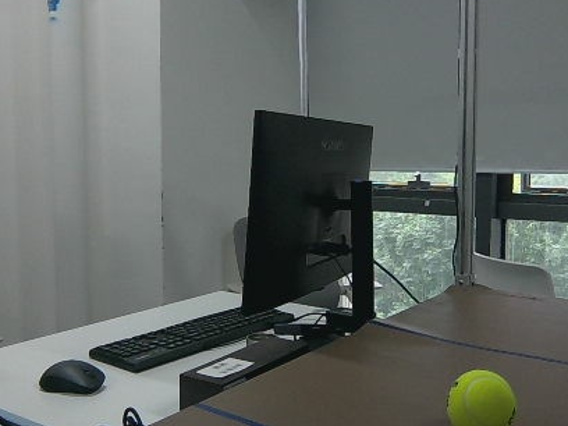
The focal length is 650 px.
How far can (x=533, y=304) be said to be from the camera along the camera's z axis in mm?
1194

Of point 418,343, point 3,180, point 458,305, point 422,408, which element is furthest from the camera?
point 3,180

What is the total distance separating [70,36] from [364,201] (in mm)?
1665

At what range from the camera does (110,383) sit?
1.088m

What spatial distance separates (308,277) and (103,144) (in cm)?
159.1

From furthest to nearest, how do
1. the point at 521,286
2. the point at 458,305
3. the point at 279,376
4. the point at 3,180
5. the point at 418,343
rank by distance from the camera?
1. the point at 3,180
2. the point at 521,286
3. the point at 458,305
4. the point at 418,343
5. the point at 279,376

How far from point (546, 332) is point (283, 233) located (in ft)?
1.469

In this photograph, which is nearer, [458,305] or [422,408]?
[422,408]

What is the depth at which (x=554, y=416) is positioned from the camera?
69.4 centimetres

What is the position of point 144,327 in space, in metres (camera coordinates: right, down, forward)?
(-0.306, 0.252, 1.433)

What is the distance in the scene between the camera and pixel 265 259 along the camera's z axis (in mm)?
1019

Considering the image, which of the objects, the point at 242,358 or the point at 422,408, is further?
the point at 242,358

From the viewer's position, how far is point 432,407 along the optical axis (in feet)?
2.373

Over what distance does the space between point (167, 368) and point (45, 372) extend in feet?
0.674

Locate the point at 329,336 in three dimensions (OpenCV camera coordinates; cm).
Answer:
(8.6, 23.4, 122.6)

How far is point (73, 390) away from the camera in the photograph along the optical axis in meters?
1.046

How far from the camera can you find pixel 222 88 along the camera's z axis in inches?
102.83

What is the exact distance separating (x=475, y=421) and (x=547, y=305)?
25.13 inches

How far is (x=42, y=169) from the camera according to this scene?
259.4 cm

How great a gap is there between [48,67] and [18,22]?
25.7cm

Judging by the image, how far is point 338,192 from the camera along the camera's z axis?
1251 millimetres

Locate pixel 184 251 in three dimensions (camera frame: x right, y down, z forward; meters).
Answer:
(-0.381, 0.147, 2.497)
